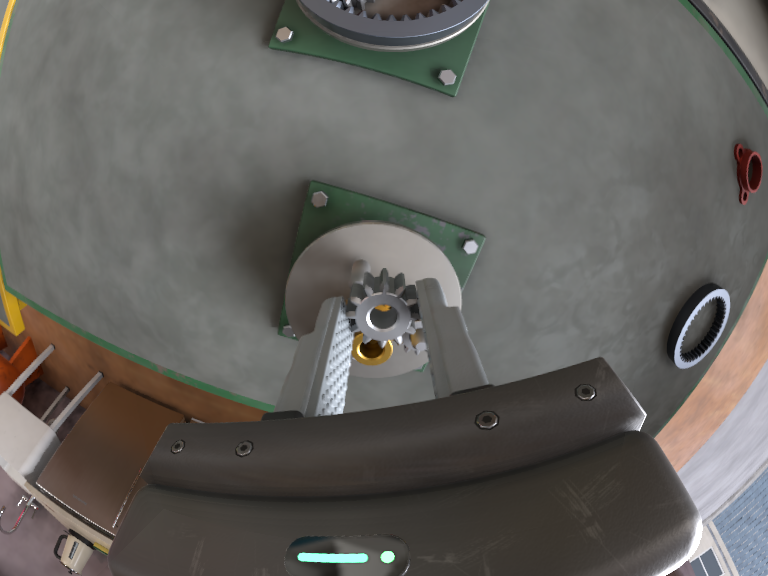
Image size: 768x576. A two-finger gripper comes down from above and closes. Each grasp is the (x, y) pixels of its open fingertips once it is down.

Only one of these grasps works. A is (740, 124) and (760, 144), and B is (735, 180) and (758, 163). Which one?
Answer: B

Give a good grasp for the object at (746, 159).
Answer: [[744, 140], [747, 207]]

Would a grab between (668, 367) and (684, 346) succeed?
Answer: Yes

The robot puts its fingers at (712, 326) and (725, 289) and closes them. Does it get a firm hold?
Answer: No

